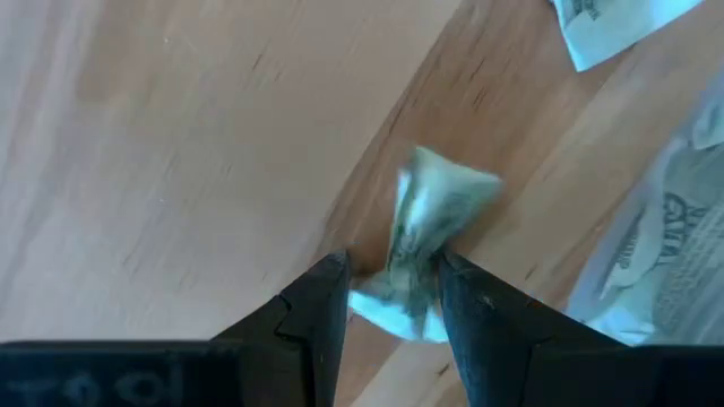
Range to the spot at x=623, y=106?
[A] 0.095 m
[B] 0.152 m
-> A
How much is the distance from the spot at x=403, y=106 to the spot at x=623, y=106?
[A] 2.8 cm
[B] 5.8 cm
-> B
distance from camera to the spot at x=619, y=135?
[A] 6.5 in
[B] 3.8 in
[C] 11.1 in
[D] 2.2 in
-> B
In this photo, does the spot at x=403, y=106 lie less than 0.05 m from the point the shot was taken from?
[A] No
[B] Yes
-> A
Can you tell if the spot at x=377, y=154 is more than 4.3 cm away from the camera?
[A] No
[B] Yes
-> B
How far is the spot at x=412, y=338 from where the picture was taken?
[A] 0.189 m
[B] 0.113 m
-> B
